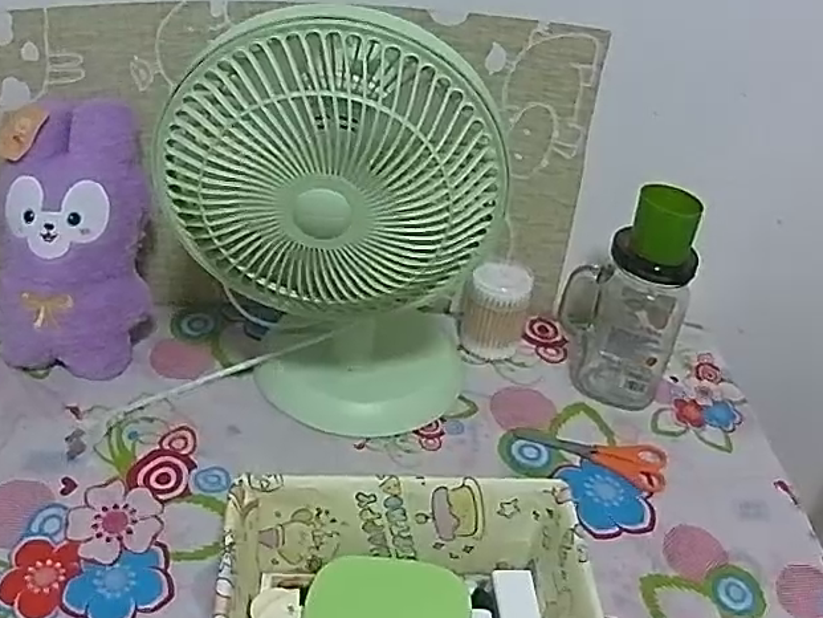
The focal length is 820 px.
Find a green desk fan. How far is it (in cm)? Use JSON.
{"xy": [329, 170], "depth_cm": 44.5}
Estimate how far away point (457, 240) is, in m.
0.484
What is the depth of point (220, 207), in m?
0.480
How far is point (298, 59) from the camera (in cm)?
42.1
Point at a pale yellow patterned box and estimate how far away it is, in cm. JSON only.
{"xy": [277, 523], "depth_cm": 47.5}
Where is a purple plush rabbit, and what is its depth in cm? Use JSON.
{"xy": [72, 301], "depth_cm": 63.0}
